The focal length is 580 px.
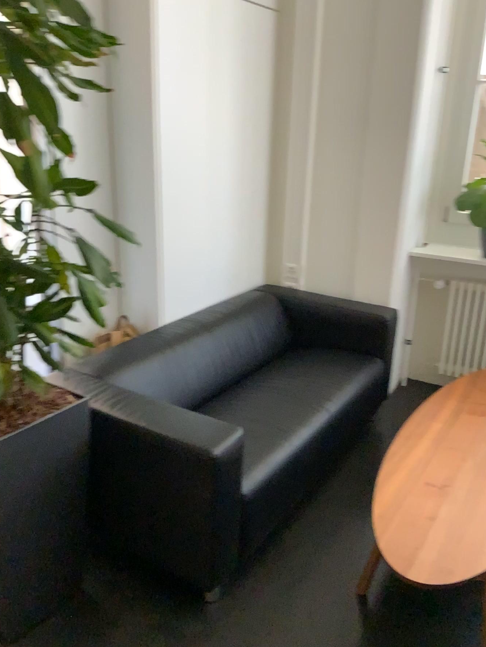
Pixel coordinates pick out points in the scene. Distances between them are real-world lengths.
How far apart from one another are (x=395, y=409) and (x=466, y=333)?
2.05 feet

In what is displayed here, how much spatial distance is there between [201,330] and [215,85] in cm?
122

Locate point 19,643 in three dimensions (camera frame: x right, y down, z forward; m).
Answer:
(-0.71, 1.02, 1.85)

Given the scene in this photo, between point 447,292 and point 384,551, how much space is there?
2187 mm

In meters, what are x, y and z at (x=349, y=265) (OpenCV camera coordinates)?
(0.61, -0.34, 3.36)

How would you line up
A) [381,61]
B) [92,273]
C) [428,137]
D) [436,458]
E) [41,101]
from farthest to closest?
[428,137] > [381,61] > [436,458] > [92,273] > [41,101]

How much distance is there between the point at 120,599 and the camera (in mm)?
2020

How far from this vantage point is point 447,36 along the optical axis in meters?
3.26

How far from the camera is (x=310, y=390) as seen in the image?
269cm

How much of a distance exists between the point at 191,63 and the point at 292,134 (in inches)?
31.6

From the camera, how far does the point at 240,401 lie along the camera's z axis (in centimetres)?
258

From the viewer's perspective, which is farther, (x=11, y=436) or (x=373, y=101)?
(x=373, y=101)

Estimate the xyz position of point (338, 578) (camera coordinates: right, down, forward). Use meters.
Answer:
(0.35, 0.94, 2.14)

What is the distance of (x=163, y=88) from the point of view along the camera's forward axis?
2.51 meters

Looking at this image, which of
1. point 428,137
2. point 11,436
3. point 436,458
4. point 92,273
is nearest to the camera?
point 11,436

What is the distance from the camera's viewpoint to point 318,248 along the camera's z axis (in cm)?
342

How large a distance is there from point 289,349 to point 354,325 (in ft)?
1.31

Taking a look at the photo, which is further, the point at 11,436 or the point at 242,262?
the point at 242,262

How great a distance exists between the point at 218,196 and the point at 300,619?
2044 millimetres

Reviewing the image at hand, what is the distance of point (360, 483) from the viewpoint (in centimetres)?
272

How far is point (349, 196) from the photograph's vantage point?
3.25 meters

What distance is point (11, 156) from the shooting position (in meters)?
1.28

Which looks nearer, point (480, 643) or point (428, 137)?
point (480, 643)
